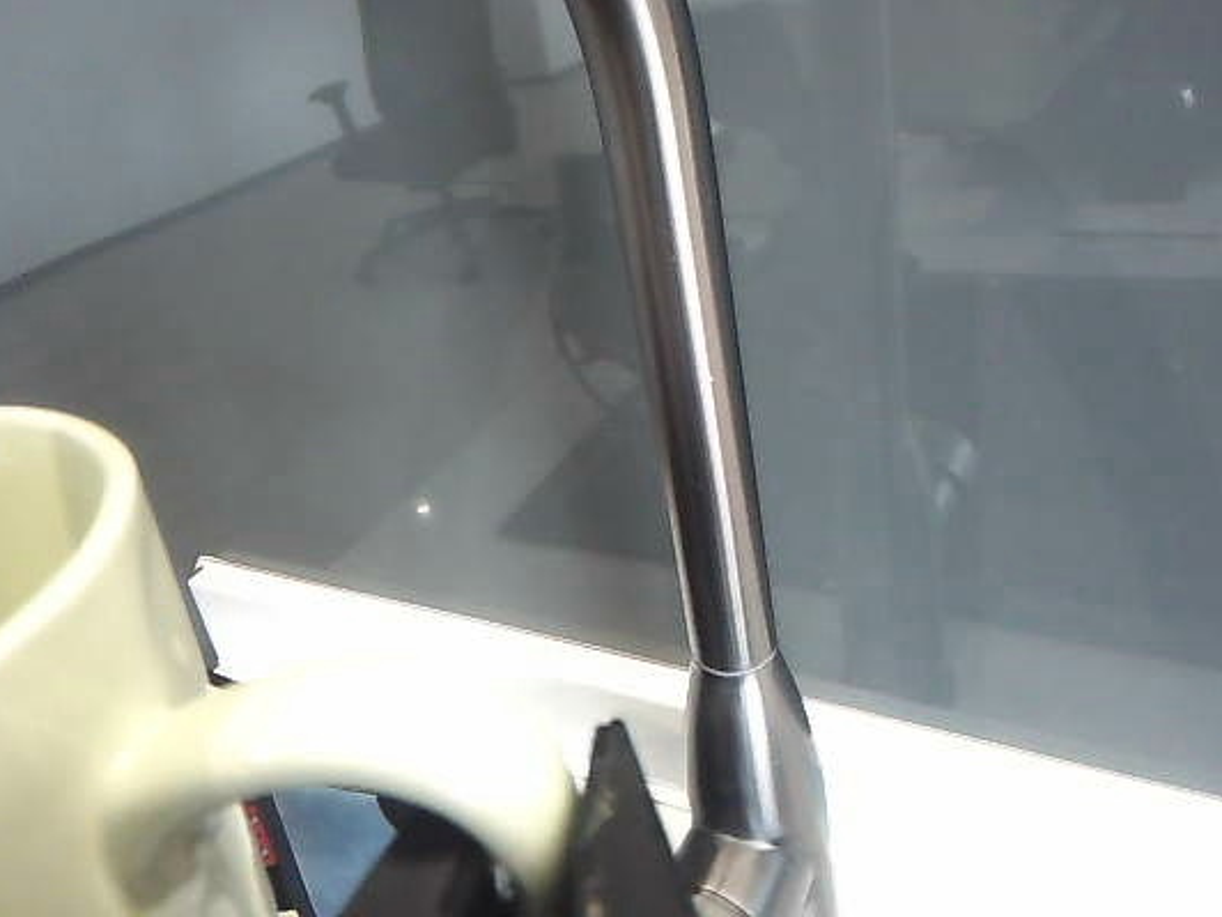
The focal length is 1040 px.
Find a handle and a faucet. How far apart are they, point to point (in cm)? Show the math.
Handle: at (377, 727), depth: about 7.7 cm
Faucet: at (752, 858), depth: about 29.9 cm
Difference across the image: about 12.5 cm
Depth difference = 29.9 - 7.7 = 22.2 cm
Distance = sqrt(difference across the image^2 + depth difference^2) = sqrt(12.5^2 + 22.2^2) = 25.5 cm
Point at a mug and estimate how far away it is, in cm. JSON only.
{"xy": [81, 768], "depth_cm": 7.8}
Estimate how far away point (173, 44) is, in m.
0.378
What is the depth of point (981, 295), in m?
0.290
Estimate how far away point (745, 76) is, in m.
0.289
